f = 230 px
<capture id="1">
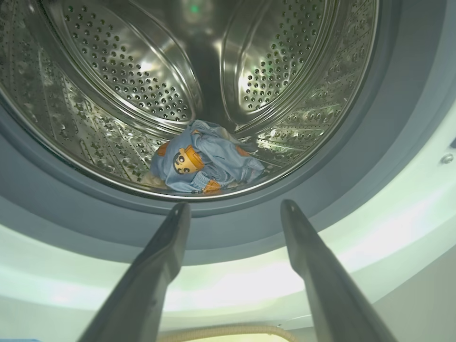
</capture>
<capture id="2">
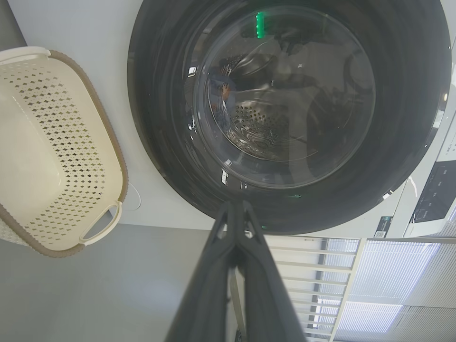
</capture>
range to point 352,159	14.4in
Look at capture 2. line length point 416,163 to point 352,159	3.5in
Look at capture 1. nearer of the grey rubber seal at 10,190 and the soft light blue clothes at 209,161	The grey rubber seal
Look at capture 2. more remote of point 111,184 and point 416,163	Point 111,184
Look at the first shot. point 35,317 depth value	9.4in
